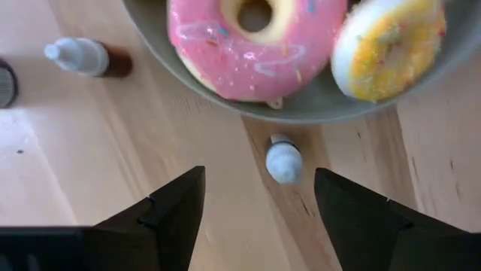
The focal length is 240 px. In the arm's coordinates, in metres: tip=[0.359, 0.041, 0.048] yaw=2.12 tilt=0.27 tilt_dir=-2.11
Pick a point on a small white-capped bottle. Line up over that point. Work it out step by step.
Small white-capped bottle: pixel (282, 157)
Going straight down, the gripper lands at: (265, 176)
Offset right in the image ~ 0.008 m
Offset up in the image ~ 0.009 m
Image right, in the arm's axes = (cos(yaw), sin(yaw)) = (cos(2.12), sin(2.12)) = (-0.522, 0.853)
Image up, in the arm's axes = (-sin(yaw), cos(yaw)) = (-0.853, -0.522)
Move = offset right * image right + offset up * image up = 0.008 * (-0.522, 0.853) + 0.009 * (-0.853, -0.522) = (-0.012, 0.002) m
Target = tip + move = (0.359, 0.041) + (-0.012, 0.002) = (0.347, 0.043) m
Distance to move = sqrt((-0.012)**2 + 0.002**2) = 0.012 m
Lined up before the move (within 0.02 m)? 0.012 < 0.02, so yes
